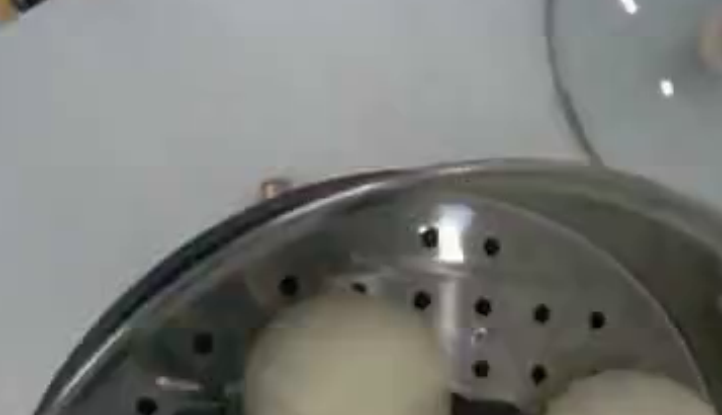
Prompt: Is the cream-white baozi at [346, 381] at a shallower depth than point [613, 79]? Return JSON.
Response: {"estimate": true}

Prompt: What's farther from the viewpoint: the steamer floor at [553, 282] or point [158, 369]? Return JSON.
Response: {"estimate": "steamer floor at [553, 282]"}

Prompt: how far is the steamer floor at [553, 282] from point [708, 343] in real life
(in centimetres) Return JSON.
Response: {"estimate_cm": 6.3}

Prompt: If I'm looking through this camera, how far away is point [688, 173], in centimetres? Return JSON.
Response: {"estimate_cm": 44.3}

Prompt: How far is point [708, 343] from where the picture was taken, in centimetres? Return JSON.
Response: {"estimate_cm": 25.2}

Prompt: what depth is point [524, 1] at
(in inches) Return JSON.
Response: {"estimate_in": 16.4}

